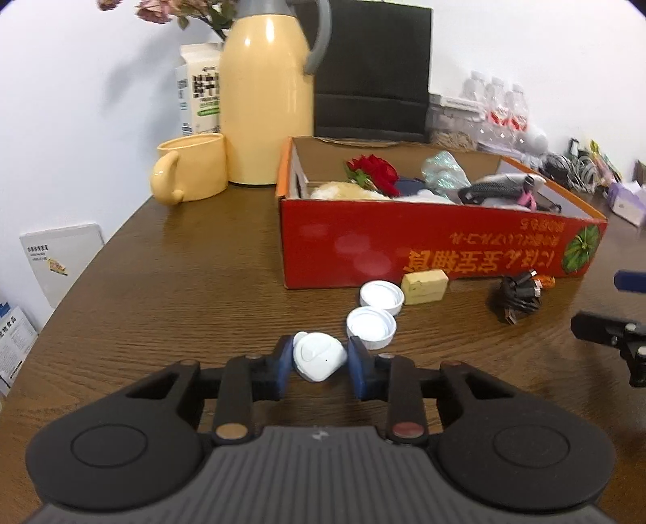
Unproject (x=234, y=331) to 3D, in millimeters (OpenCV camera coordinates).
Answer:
(-55, 40, 185)

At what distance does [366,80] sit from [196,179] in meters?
0.34

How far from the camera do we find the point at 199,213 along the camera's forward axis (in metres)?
0.34

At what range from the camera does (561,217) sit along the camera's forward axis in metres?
0.19

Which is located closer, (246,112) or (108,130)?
(246,112)

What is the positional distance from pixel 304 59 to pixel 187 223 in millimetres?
263

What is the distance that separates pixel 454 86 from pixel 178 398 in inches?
29.64

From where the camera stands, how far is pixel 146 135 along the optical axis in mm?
569

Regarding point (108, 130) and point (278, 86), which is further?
point (108, 130)

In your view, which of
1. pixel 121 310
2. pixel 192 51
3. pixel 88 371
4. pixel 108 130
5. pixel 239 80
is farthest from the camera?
pixel 108 130

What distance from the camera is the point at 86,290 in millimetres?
212

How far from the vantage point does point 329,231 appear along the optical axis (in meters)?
0.19

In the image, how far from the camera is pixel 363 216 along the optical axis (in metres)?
0.18

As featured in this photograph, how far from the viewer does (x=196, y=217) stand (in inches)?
12.81

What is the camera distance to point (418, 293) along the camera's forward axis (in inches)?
7.94

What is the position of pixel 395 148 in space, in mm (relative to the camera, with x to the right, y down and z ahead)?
(101, -163, 377)

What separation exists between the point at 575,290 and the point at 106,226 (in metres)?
0.98

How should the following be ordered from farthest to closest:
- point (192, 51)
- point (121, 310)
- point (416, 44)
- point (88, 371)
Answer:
point (416, 44) → point (192, 51) → point (121, 310) → point (88, 371)

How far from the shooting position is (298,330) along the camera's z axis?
0.19m

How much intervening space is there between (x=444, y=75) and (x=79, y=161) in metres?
0.93

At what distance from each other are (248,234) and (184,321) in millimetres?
124

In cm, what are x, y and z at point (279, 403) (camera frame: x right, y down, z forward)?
(-2.2, 6.9, 14.4)
